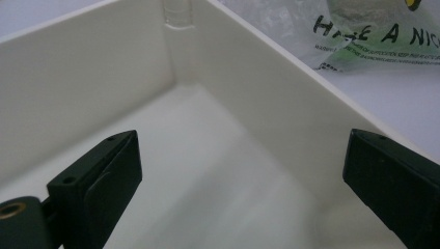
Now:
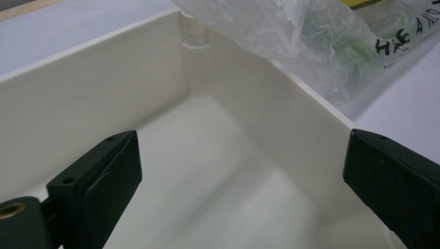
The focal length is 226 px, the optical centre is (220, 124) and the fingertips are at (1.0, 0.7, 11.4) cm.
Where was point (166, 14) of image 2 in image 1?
out of view
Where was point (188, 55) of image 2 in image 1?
[172, 37]
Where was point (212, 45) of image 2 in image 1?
[197, 25]
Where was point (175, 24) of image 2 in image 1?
[157, 1]
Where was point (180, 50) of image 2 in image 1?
[162, 31]
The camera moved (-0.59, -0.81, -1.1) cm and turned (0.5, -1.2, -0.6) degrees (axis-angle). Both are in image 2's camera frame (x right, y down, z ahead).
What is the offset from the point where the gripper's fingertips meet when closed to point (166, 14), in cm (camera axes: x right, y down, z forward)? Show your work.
In image 1: out of view, so can't triangulate
Depth ≈ 14.8 cm
Right of the camera = (x − centre x) × depth ÷ focal length = (166 − 220) × 14.8 ÷ 226 = -3.5 cm
Down from the camera = (y − centre y) × depth ÷ focal length = (14 − 124) × 14.8 ÷ 226 = -7.2 cm
Offset = (right, down, depth) − fingertips = (-3.5, -7.2, 14.8) − (1.0, 0.7, 11.4) = (-4.5, -7.9, 3.4) cm
Would the fingertips close on that exact spot? no
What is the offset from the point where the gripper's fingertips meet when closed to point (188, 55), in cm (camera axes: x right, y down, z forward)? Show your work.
In image 1: (172, 37)
Lens distortion: small
Without the rotation = (172, 37) rotated by (-0.5, 1.2, 0.6) degrees = (178, 39)
Disparity in y = 39 − 55 = -16 px
Pixels from centre = 39 − 124 = -85 px
Depth = (focal length × move down − pixels from centre × move ahead) ÷ disparity = (226 × (-0.81) − (-85) × (-1.1)) ÷ (-16) = (-183.06 − 93.5) ÷ (-16) = -276.56 ÷ (-16) = 17.3 cm
Right of the camera = (x − centre x) × depth ÷ focal length = (188 − 220) × 17.3 ÷ 226 = -2.4 cm
Down from the camera = (y − centre y) × depth ÷ focal length = (55 − 124) × 17.3 ÷ 226 = -5.3 cm
Offset = (right, down, depth) − fingertips = (-2.4, -5.3, 17.3) − (1.0, 0.7, 11.4) = (-3.4, -6.0, 5.9) cm
Would the fingertips close on that exact spot? no
